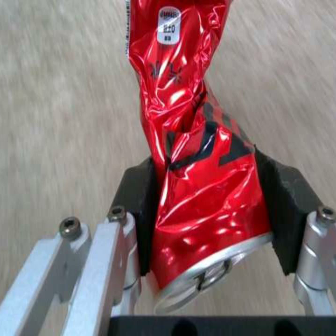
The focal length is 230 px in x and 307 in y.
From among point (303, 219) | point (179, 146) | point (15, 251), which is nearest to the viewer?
point (303, 219)

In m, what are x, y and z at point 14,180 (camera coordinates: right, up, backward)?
(-0.112, -0.007, -0.176)

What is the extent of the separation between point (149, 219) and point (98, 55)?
14.1cm

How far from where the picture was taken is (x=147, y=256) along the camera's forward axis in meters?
0.094

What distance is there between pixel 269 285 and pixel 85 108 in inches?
6.64

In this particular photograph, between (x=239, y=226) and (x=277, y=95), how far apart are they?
0.124 m

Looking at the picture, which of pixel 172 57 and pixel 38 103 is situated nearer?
pixel 172 57

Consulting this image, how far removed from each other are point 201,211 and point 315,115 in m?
0.140

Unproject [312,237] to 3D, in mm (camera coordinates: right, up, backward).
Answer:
(51, -18, -76)

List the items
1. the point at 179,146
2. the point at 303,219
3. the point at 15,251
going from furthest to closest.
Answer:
the point at 15,251 → the point at 179,146 → the point at 303,219

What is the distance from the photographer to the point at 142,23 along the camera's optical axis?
10.5 cm

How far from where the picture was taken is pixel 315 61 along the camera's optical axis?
18.2cm

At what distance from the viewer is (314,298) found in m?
0.080

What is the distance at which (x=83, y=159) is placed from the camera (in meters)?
0.176

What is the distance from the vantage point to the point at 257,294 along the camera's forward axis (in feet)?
0.490

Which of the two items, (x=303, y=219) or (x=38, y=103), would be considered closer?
(x=303, y=219)

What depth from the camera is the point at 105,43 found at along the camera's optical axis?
19.6cm

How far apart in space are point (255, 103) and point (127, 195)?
130 millimetres

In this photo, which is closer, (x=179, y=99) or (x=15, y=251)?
(x=179, y=99)

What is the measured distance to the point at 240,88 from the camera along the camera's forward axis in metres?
0.181

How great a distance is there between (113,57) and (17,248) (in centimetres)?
12.9

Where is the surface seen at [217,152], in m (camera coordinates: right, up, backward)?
(0.022, 0.005, -0.097)

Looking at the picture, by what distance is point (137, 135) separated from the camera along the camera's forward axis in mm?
177
